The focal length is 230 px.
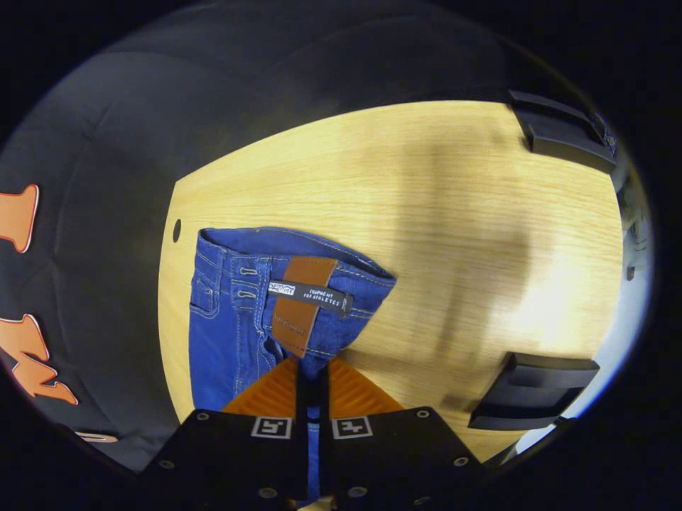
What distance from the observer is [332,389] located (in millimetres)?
92

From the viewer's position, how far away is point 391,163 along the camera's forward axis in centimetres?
14.9

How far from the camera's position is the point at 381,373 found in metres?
0.135

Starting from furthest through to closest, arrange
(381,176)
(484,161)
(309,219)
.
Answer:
(309,219) → (381,176) → (484,161)

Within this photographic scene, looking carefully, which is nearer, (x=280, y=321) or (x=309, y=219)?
(x=280, y=321)

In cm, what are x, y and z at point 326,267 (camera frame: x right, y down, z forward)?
(-0.8, 0.7, 12.6)

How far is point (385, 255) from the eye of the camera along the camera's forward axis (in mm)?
147

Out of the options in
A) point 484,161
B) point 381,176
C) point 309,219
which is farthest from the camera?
point 309,219

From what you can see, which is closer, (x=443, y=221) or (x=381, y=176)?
(x=443, y=221)

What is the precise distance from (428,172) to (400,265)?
73 mm

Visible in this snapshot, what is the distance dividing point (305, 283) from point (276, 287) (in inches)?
0.94

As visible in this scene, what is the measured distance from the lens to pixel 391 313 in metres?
0.139

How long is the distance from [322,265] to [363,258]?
3.3cm

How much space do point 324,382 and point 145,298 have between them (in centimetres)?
55.5

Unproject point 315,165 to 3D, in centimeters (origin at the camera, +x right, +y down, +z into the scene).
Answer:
(-2.0, -9.1, 18.7)

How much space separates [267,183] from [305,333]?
180 mm

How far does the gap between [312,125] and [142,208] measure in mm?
456

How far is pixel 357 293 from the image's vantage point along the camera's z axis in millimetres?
126

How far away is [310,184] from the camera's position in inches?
7.40

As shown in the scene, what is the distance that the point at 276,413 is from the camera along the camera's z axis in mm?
68

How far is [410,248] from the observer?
138 millimetres

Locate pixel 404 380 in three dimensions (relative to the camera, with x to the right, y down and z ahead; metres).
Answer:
(0.046, 0.093, 0.126)
